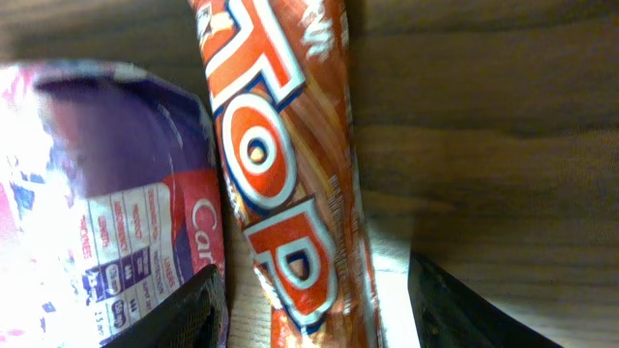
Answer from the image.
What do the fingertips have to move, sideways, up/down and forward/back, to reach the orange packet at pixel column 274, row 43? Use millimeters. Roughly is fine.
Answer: Left: 8 mm / up: 68 mm / forward: 11 mm.
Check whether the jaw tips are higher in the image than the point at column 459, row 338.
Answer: Yes.
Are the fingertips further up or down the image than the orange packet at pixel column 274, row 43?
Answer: Down.
